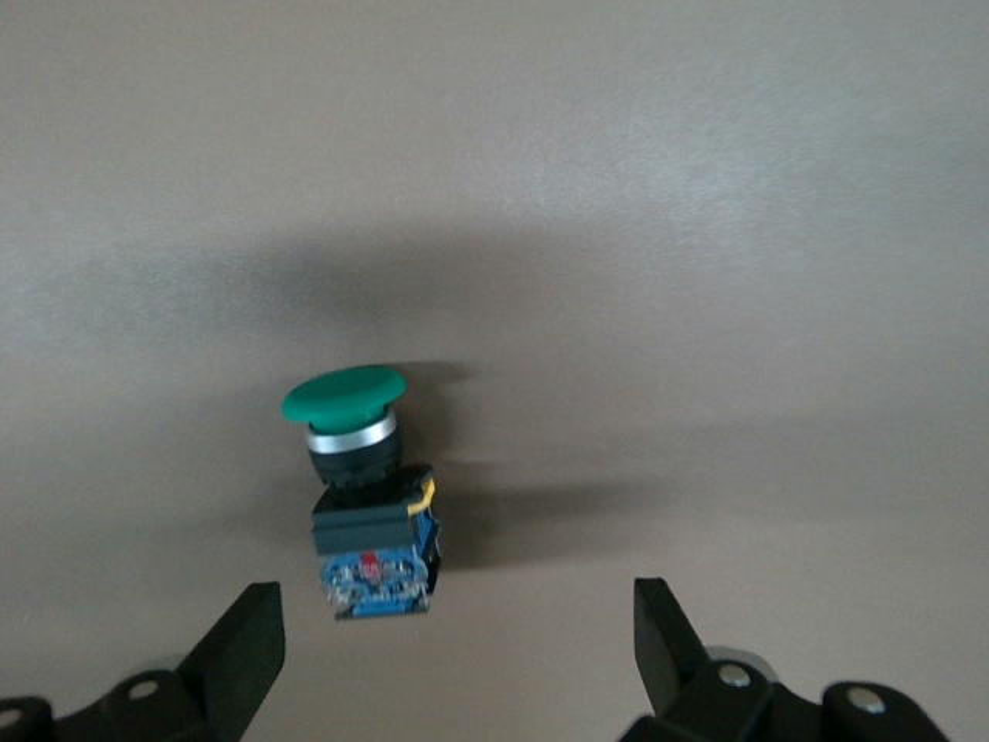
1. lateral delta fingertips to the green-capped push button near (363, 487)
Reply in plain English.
Close to 3.2 cm left.
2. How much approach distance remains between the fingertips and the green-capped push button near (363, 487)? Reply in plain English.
3.2 cm.
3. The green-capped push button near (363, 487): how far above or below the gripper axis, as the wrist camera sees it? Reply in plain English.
Nudge it 1.9 cm up.
